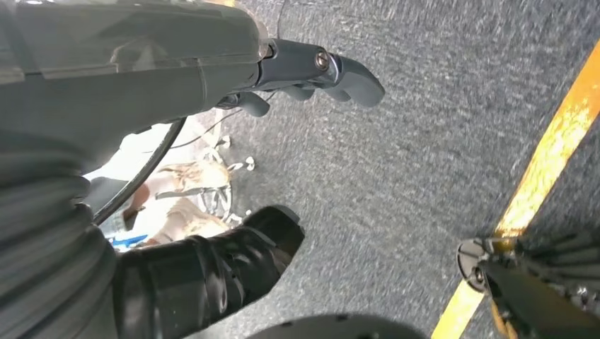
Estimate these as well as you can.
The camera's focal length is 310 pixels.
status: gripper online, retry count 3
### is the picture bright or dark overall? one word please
bright

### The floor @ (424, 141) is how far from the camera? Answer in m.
About 0.302 meters.

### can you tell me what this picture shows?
a dark robotic hand is held over grey carpet with a yellow line on it, with some pale, cluttered items off to the left.

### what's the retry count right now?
3 retries

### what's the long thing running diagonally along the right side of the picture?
a yellow stripe on the floor

